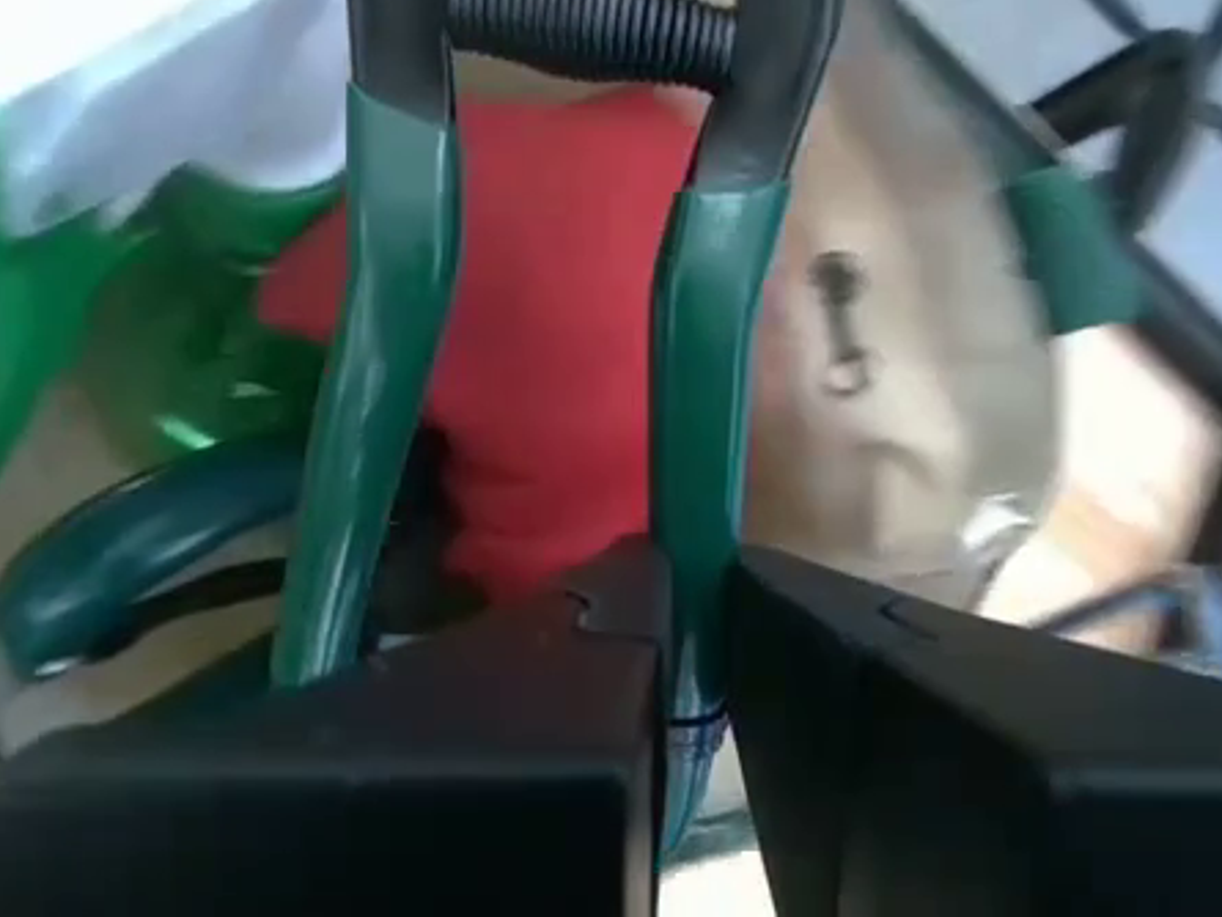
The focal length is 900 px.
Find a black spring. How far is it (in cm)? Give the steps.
Pixel: (575, 20)
Edge pixels: (450, 3), (731, 41)
Apparent span = √((731 − 450)² + (41 − 3)²) = 284 px
Physical span ≈ 2.6 cm
Distance from the camera = focal length × physical span ÷ apparent span = 900 × 2.6 ÷ 284 = 8.2 cm
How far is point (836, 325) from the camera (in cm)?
16.0
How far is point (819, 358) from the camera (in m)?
0.161
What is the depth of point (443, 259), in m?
0.087
